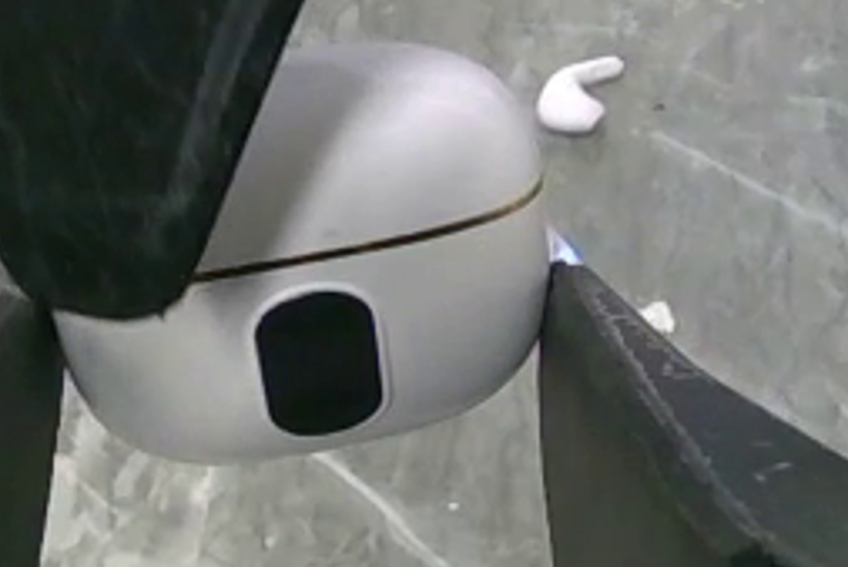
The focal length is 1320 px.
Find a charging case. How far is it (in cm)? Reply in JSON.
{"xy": [363, 296], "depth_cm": 13.0}
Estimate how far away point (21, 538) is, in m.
0.122
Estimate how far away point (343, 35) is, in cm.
40.9
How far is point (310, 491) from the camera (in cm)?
31.6
